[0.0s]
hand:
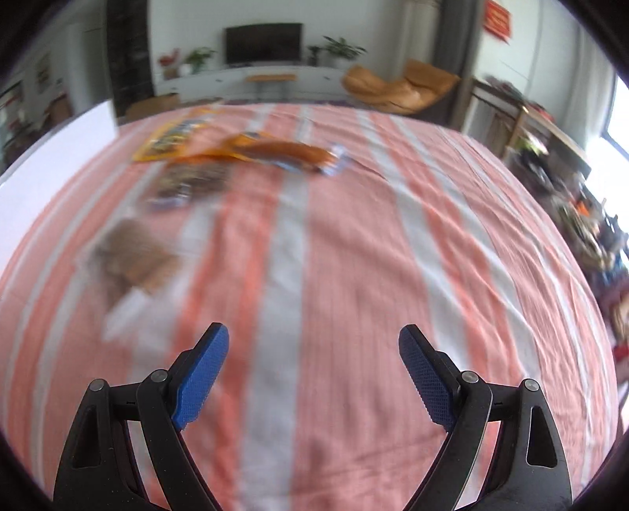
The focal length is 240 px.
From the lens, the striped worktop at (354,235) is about 18.0 centimeters away.
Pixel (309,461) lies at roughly 8.5 centimeters from the camera.
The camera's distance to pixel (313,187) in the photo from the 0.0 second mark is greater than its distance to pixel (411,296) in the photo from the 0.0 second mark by 6.9 centimeters.
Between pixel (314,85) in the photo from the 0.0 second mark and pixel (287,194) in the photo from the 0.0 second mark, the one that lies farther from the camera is pixel (314,85) in the photo from the 0.0 second mark.
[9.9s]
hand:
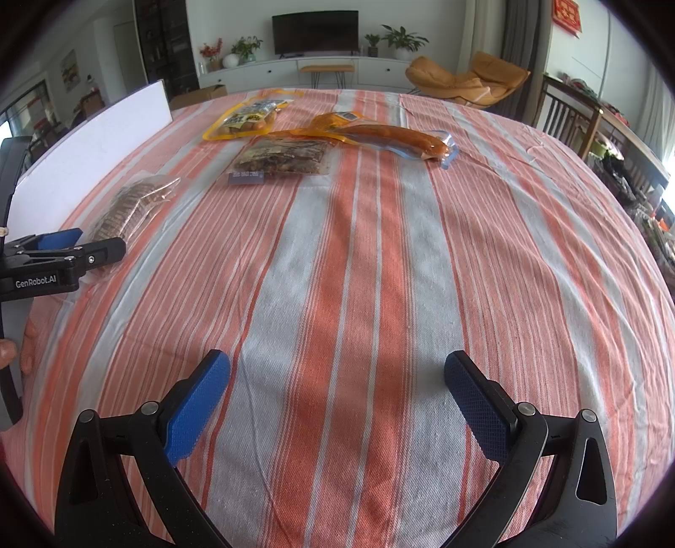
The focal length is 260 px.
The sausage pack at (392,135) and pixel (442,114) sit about 19.1 centimeters from each other.
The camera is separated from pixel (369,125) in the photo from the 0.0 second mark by 35.2 centimeters.
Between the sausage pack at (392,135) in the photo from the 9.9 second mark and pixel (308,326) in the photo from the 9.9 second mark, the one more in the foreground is pixel (308,326) in the photo from the 9.9 second mark.
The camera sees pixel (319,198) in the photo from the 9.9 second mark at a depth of 17.7 centimeters.
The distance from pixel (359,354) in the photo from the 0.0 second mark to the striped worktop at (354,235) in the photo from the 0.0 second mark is 9.0 centimeters.
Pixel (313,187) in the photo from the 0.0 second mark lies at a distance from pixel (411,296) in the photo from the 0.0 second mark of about 13.0 centimeters.
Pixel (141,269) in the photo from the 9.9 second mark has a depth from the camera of 14.3 centimeters.
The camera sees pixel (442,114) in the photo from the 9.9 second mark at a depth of 31.5 centimeters.
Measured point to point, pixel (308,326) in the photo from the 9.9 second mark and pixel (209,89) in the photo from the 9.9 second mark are 291.6 centimeters apart.
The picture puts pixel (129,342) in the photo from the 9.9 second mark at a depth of 11.0 centimeters.
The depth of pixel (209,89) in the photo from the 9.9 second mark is 190.0 centimeters.
